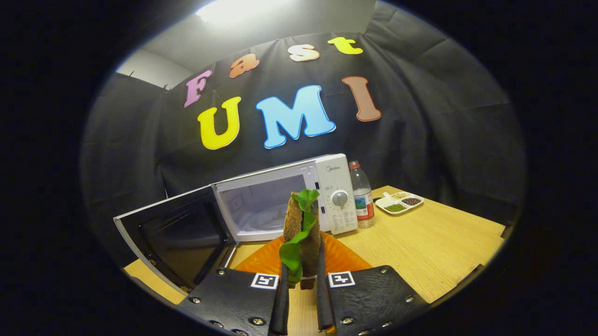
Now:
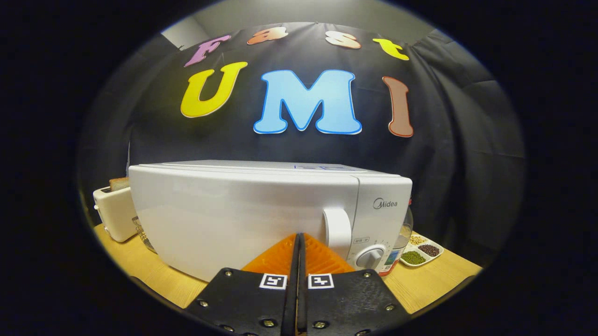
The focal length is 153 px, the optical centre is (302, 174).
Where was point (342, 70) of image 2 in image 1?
[311, 85]
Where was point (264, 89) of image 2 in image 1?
[262, 116]
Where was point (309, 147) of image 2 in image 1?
[305, 149]
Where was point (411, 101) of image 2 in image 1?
[373, 88]
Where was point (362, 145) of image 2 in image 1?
[341, 136]
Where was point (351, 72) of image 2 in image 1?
[317, 84]
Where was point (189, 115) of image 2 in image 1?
[213, 148]
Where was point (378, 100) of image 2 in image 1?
[343, 99]
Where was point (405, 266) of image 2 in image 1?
[388, 214]
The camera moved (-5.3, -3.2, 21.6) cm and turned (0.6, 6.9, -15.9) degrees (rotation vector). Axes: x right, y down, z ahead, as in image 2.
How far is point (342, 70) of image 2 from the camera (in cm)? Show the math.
Match in image 1: (311, 85)
Lens distortion: too large to triangulate
Depth ≈ 43.4 cm
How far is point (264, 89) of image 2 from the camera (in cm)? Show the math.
Match in image 1: (262, 116)
Lens distortion: too large to triangulate
Depth ≈ 44.2 cm
